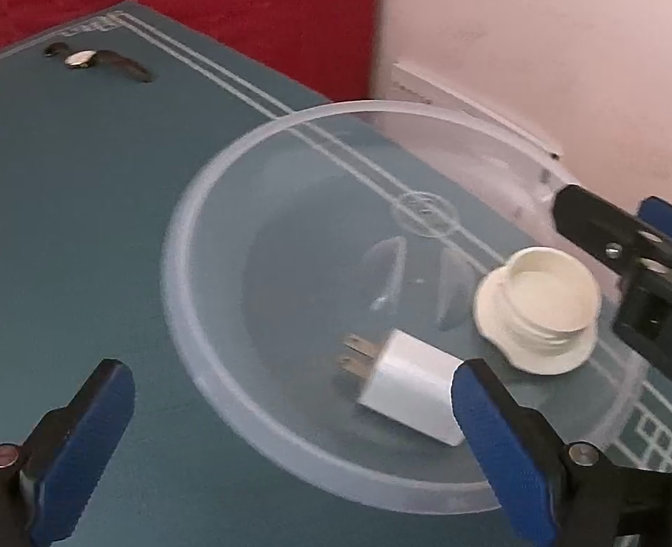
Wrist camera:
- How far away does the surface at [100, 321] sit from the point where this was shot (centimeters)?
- 18.2 cm
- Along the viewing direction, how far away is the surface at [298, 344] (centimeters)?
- 18.6 cm
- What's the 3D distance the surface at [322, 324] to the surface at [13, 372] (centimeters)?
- 14.5 cm
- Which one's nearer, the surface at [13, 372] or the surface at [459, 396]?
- the surface at [459, 396]
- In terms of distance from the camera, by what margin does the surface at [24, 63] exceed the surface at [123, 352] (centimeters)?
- 17.7 cm
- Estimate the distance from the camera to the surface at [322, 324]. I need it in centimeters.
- 19.3 cm
